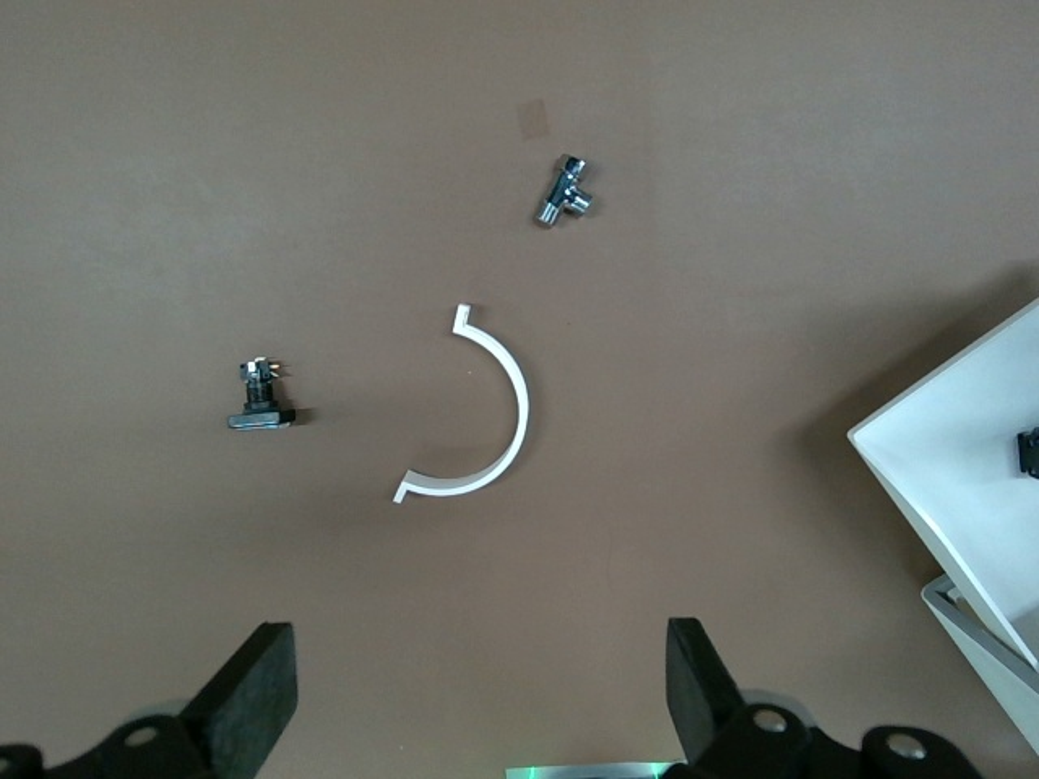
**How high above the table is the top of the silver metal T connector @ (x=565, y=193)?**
Around 0.017 m.

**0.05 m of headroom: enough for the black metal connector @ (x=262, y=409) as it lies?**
Yes.

